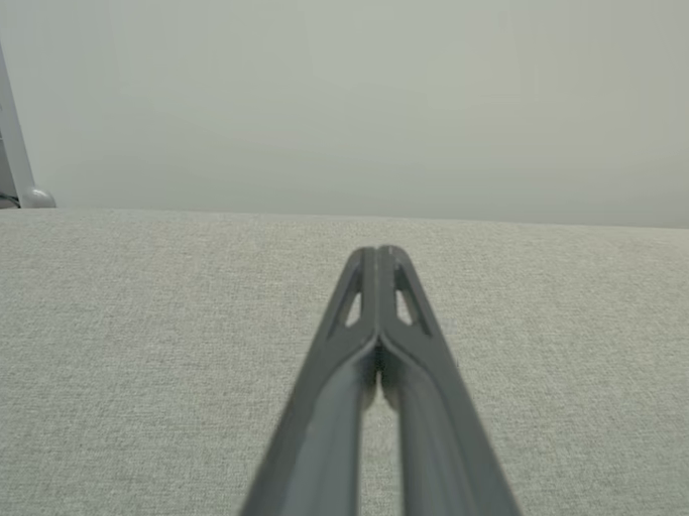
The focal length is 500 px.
How far does point (x=463, y=63) lie from the point of view of this shot?
Options: 0.60 meters | 0.36 meters | 1.00 meters | 1.67 meters
0.60 meters
How far apart are point (x=135, y=402) and point (x=135, y=58) in real space, point to point?
Options: 0.49 meters | 0.86 meters
0.49 meters
How far away does point (x=116, y=398) sit from the point where this was shot?
Options: 0.41 meters | 0.27 meters | 0.17 meters
0.27 meters
How do point (x=135, y=402) and point (x=396, y=92) compare, which is closer to the camera?
Options: point (x=135, y=402) | point (x=396, y=92)
point (x=135, y=402)
What's the depth to point (x=92, y=129)?
Options: 0.15 meters | 0.07 meters | 0.66 meters | 0.31 meters
0.66 meters
From this vantage point, how far off is point (x=606, y=90)?
Options: 0.62 meters | 0.18 meters | 0.41 meters | 0.27 meters
0.62 meters
Distance of point (x=606, y=90) relative to point (x=116, y=398)?
Options: 1.27 meters | 0.65 meters
0.65 meters
